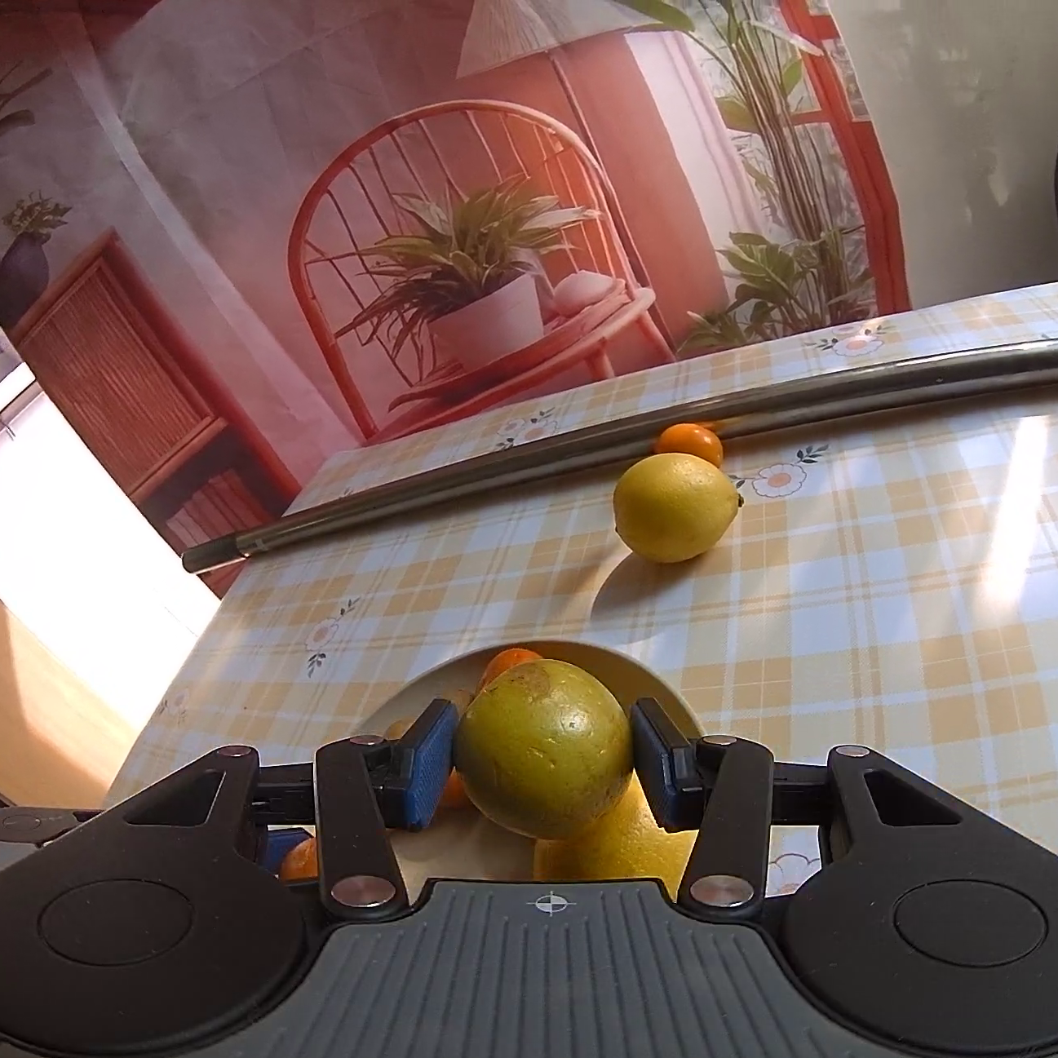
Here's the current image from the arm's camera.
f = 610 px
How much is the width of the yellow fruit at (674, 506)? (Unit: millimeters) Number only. 56
